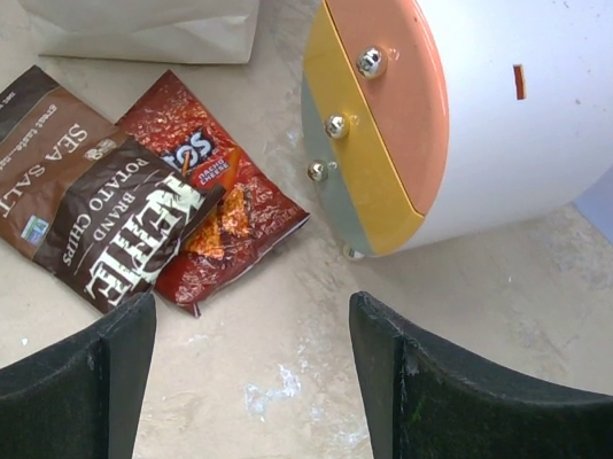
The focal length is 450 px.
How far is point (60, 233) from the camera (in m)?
0.44
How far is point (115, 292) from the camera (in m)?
0.42
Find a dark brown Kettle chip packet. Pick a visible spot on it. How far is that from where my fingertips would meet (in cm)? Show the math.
Where the fingertips would meet: pixel (252, 300), depth ≈ 15.0 cm
Dark brown Kettle chip packet: pixel (66, 186), depth ≈ 43.7 cm
Ahead = object depth − fingertip depth = 43.7 − 15.0 = 28.7 cm
Right of the fingertips ≈ -18.4 cm
Down from the fingertips ≈ -8.0 cm
Distance = √(ahead² + right² + down²) = √(28.7² + (-18.4)² + (-8.0)²) = 35.0 cm
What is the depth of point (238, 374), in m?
0.44
